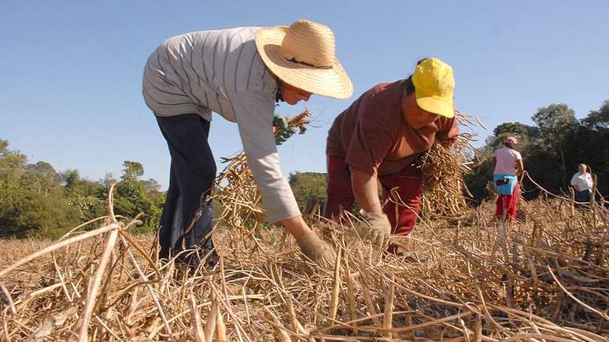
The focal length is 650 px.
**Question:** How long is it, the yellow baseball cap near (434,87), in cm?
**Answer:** 26 cm

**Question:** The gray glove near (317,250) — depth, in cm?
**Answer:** 260 cm

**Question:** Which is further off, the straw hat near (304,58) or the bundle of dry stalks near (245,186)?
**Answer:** The bundle of dry stalks

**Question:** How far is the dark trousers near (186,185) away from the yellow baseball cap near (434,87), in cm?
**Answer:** 115 cm

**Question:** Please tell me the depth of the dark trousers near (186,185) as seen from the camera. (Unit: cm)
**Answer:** 280 cm

